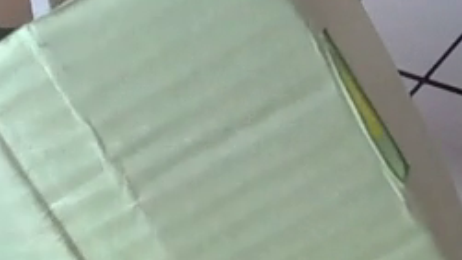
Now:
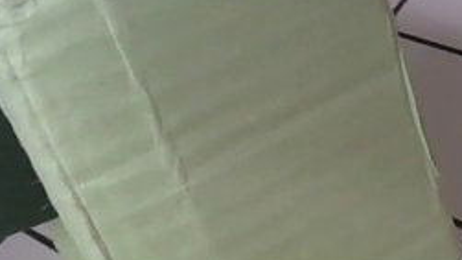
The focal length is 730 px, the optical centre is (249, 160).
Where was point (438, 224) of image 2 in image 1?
moved
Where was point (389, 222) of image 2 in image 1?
moved
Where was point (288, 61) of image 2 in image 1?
moved
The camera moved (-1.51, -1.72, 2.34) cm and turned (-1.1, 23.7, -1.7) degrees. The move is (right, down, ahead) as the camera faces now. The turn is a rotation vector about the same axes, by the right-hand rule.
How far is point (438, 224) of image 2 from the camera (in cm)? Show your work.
Same point in image 1: it moved, so can't triangulate
Depth ≈ 8.8 cm
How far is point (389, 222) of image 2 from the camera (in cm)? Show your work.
Same point in image 1: it moved, so can't triangulate
Depth ≈ 8.6 cm
